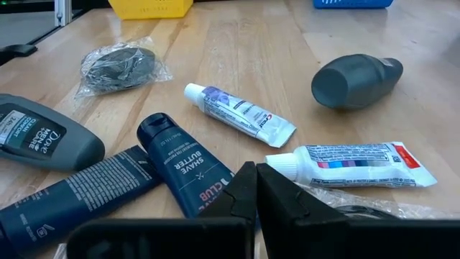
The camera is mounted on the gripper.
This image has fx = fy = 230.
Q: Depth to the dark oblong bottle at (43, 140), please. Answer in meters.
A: 0.161 m
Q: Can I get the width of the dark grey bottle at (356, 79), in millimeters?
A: 44 mm
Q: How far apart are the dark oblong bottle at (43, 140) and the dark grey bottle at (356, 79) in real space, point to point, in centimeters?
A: 23.0 cm
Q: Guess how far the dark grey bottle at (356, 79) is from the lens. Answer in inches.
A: 6.9 in
